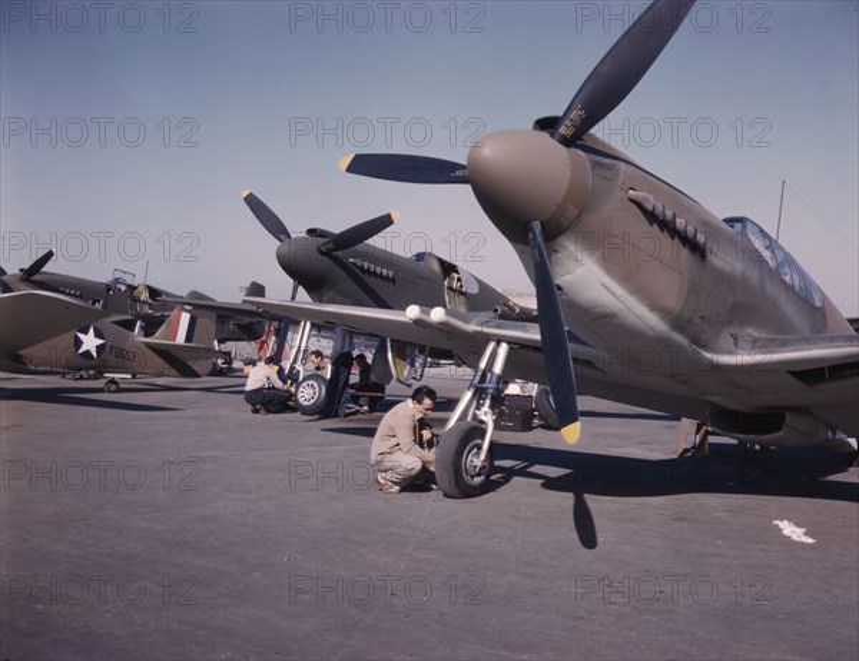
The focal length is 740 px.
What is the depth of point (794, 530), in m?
6.400
